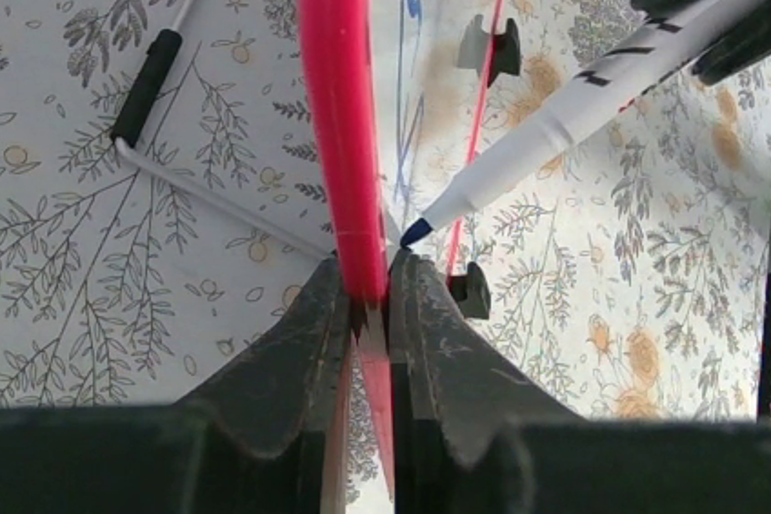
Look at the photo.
Query: Where does the marker seen at (679, 33) sit laterally compared with the fingertips in meters?
Result: 0.050 m right
Query: Along the approach direction, how far must the gripper still advance to reach the marker seen at (679, 33) in meters?
Result: 0.021 m
